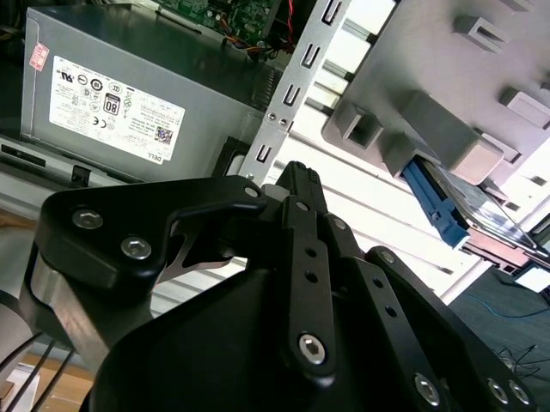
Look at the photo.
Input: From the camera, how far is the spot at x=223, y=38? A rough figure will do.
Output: Roughly 32 centimetres
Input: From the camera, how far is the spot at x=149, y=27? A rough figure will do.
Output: Roughly 25 centimetres
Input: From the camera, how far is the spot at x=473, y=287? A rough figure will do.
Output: Roughly 157 centimetres
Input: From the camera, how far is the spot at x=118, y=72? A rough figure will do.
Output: Roughly 19 centimetres
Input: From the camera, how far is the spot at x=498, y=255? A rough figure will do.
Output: Roughly 26 centimetres
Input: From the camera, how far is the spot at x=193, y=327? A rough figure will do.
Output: Roughly 7 centimetres
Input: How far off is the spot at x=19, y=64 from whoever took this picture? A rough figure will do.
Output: Roughly 33 centimetres
